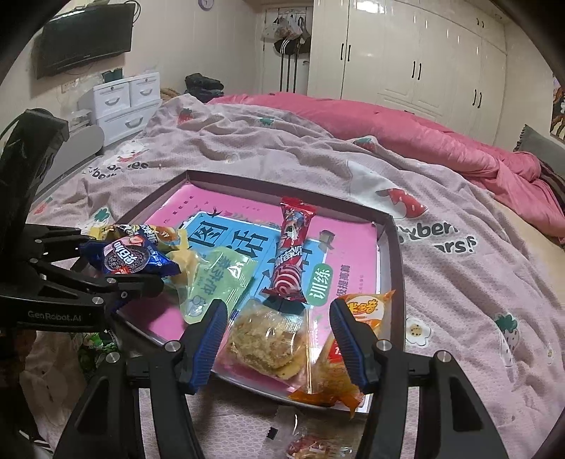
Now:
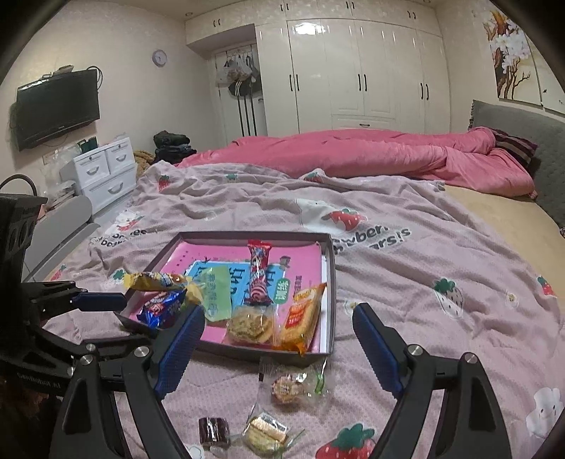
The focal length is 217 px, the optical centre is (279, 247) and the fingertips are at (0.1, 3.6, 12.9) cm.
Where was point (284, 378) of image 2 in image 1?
[311, 449]
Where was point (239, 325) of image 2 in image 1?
[250, 343]
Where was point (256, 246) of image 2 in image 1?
[294, 208]
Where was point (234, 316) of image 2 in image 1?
[243, 320]
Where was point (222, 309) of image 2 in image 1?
[222, 295]
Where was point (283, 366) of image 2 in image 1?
[310, 421]
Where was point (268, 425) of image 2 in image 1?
out of view
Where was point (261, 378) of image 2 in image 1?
[272, 434]
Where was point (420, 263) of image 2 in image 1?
[487, 286]
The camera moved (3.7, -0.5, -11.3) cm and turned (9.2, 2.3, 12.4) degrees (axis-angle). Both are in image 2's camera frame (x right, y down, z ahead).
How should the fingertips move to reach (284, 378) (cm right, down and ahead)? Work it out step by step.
Match in image 1: (311, 449)
Lens distortion: too large to triangulate
Depth by eye ≈ 17.4 cm
Right of the camera ≈ 0.4 cm
Down from the camera ≈ 12.1 cm
Offset = (right, down, depth) − fingertips = (0.4, 12.1, 17.4) − (0.1, 3.6, 12.9) = (0.3, 8.5, 4.5) cm
Between the fingers? no
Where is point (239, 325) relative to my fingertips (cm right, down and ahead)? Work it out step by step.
Match in image 1: (250, 343)
Lens distortion: small
Corrected for the turn = (250, 343) rotated by (-9.2, -2.3, -12.4) degrees = (265, 394)
Parallax in y = 394 − 325 = 69 px
Pixels from centre = 394 − 247 = 147 px
Depth = (focal length × move down − pixels from centre × move ahead) / parallax = (217 × (-0.5) − 147 × (-11.3)) / 69 = (-108.5 − (-1661.1)) / 69 = 1552.6 / 69 = 22.5 cm
Right of the camera ≈ -4.5 cm
Down from the camera ≈ 8.6 cm
Offset = (right, down, depth) − fingertips = (-4.5, 8.6, 22.5) − (0.1, 3.6, 12.9) = (-4.6, 5.0, 9.6) cm
Between the fingers? no
